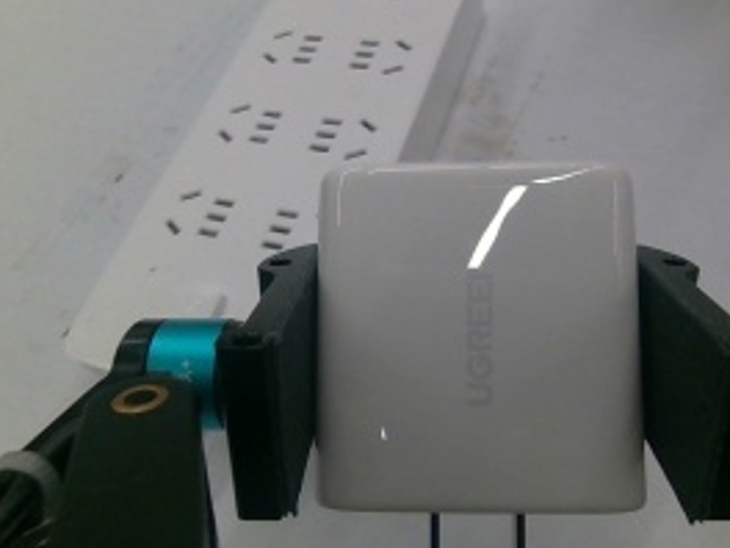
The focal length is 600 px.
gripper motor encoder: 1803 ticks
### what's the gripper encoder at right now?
1803 ticks

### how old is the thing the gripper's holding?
Can't tell its age from a photo.

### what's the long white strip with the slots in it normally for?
plugging in several electrical devices

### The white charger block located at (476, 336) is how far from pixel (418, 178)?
That's roughly 1 inch.

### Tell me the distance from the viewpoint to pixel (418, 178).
Somewhere near 4 inches.

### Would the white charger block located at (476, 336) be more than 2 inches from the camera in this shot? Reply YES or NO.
YES

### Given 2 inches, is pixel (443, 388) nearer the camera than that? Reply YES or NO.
NO

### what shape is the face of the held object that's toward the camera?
roughly square, rounded corners

